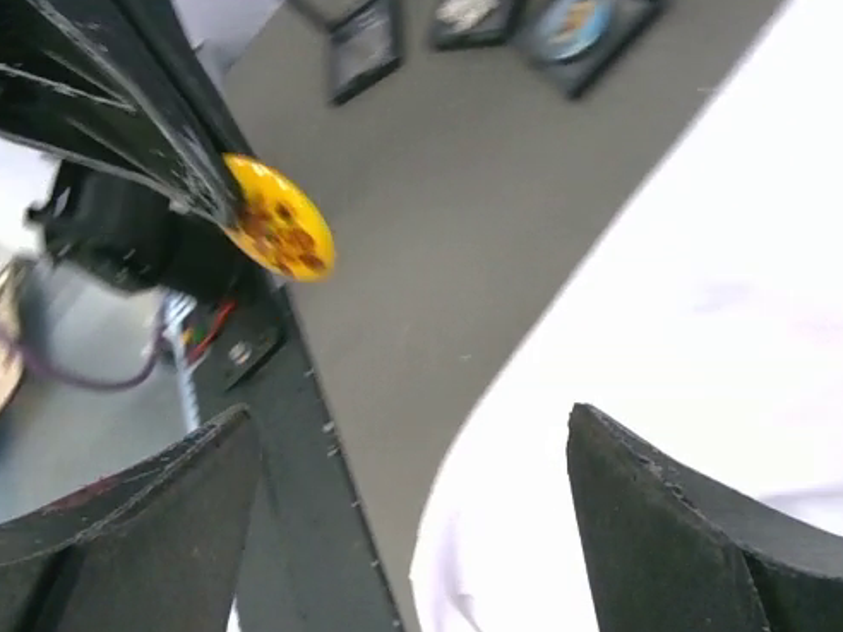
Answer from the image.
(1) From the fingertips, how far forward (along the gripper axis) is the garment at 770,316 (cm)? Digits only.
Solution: 9.6
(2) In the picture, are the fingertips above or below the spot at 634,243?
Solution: below
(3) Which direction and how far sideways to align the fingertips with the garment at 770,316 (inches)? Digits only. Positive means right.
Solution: 5.6
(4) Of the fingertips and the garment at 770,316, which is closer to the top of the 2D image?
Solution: the garment at 770,316
